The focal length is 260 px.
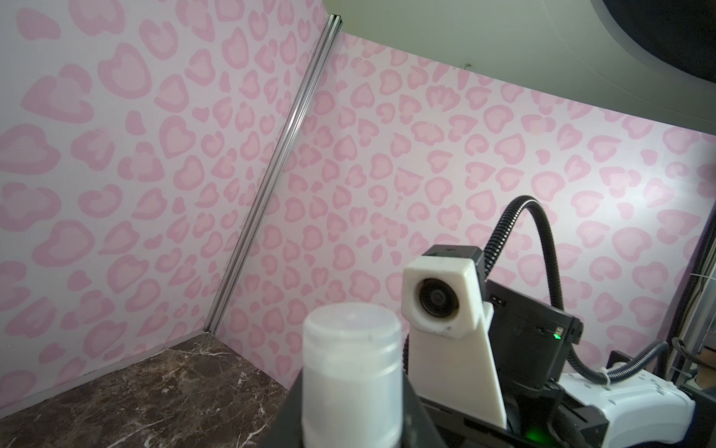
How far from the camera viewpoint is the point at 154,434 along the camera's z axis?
434mm

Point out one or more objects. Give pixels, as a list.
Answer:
- white glue stick [352, 373]

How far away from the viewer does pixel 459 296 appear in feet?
0.406

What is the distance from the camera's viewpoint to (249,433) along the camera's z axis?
1.706 feet

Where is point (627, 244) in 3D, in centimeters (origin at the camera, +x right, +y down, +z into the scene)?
(61.3, 4.3, 61.3)

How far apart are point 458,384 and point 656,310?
30.11 inches

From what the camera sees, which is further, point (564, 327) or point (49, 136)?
point (49, 136)

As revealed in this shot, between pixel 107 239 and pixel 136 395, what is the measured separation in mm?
283

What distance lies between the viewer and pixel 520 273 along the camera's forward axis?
65.7 centimetres

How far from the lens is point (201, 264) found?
2.198 ft

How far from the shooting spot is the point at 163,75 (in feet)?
1.429

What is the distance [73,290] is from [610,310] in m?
1.071

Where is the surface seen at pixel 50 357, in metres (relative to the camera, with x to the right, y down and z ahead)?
(-0.523, 0.212, 0.422)

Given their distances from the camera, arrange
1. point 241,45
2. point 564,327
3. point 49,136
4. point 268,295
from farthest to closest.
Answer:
point 268,295 > point 241,45 > point 49,136 > point 564,327

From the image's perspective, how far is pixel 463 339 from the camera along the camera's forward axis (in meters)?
0.128

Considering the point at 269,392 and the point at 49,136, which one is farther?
the point at 269,392

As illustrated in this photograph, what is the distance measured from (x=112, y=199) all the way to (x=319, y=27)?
66.2 centimetres

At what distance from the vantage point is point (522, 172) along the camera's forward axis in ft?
2.213
